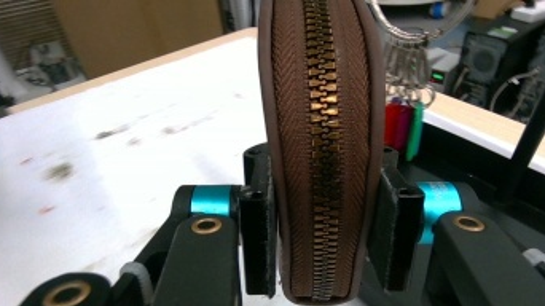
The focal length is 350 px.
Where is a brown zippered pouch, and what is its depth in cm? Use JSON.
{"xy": [321, 67], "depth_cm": 8.3}
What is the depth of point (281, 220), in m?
0.10
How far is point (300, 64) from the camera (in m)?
0.08
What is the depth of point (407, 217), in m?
0.08
